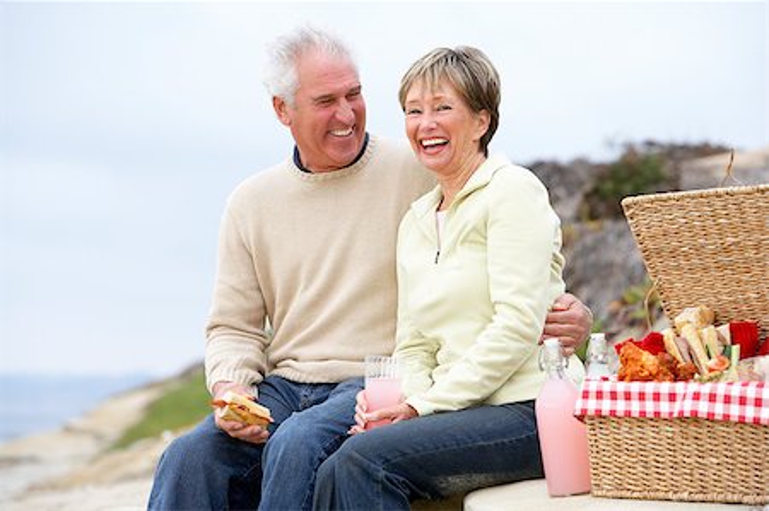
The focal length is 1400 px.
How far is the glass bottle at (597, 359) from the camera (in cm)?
340.0
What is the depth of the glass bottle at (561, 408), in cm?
338.9
